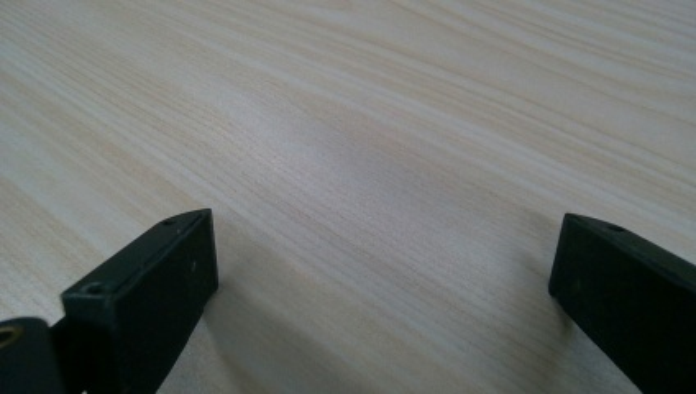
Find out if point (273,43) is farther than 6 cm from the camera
Yes.
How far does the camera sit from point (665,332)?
6.1 cm.
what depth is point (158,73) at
13.5 cm.
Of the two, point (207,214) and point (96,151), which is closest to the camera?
Point (207,214).
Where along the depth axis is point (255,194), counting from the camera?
11.2 cm.
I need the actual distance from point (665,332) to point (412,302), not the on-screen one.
5.2 cm.
